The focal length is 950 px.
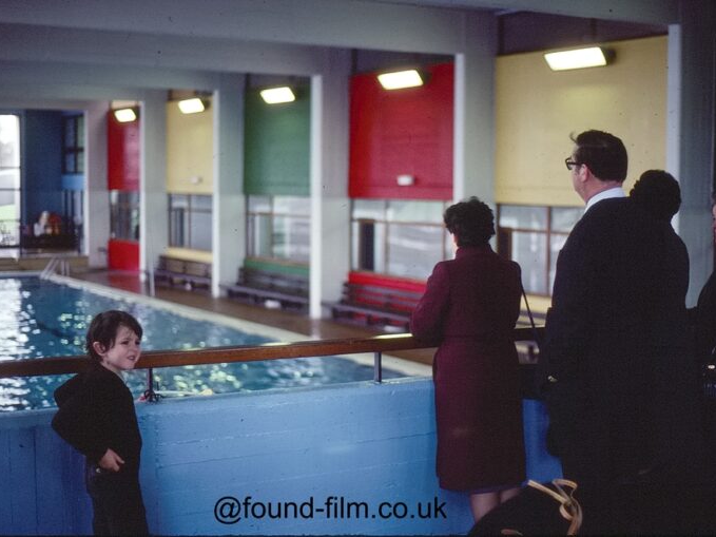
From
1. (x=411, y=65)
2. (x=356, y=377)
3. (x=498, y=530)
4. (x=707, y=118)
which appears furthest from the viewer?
(x=411, y=65)

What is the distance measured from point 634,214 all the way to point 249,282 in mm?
15303

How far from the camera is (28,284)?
2068 cm

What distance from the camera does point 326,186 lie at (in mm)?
15027

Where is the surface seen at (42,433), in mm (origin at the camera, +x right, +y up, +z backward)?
(-1052, -549, -3166)

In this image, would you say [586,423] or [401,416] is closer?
[586,423]

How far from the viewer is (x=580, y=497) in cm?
271

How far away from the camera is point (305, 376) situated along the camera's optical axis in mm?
11294

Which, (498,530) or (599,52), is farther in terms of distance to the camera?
(599,52)

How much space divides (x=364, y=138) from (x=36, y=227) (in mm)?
15117

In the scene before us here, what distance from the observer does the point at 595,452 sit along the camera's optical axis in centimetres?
282

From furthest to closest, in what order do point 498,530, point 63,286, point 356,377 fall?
1. point 63,286
2. point 356,377
3. point 498,530

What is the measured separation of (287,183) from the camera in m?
16.7

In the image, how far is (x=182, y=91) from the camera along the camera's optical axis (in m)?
19.9

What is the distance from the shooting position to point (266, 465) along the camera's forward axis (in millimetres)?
3532

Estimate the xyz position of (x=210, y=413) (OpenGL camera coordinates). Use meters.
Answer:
(-0.53, -0.52, -3.42)

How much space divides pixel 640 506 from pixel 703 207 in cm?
740

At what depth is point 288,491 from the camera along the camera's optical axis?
11.7ft

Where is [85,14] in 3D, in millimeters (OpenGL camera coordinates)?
(-2671, 2495, -9317)

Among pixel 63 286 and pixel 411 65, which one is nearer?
pixel 411 65

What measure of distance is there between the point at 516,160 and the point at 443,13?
81.2 inches

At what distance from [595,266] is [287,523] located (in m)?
1.57

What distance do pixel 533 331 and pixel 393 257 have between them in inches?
431
